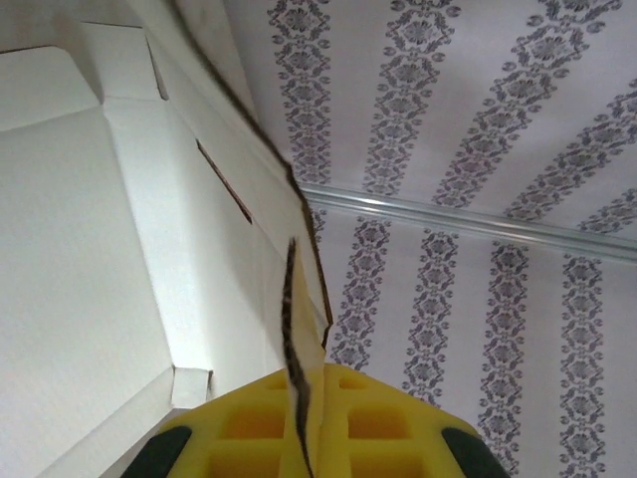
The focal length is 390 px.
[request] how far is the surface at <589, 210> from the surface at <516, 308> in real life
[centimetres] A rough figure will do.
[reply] 21 centimetres.
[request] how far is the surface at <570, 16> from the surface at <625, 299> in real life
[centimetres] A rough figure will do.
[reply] 58 centimetres.
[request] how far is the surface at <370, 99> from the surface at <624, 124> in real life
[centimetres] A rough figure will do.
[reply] 31 centimetres.
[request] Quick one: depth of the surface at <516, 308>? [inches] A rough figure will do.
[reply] 28 inches.
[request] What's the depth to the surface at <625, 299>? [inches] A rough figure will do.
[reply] 28 inches.
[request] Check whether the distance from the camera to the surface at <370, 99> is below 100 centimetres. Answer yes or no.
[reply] Yes.
